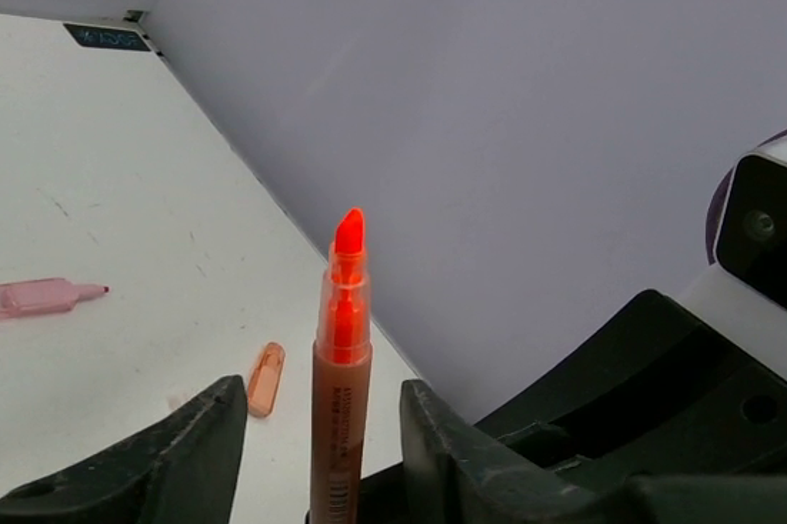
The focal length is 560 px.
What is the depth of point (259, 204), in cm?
67.4
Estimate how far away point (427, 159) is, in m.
0.66
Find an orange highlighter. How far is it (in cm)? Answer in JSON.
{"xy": [343, 351], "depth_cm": 9.9}
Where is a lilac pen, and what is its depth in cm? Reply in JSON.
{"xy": [34, 297], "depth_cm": 40.4}
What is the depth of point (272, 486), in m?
0.47
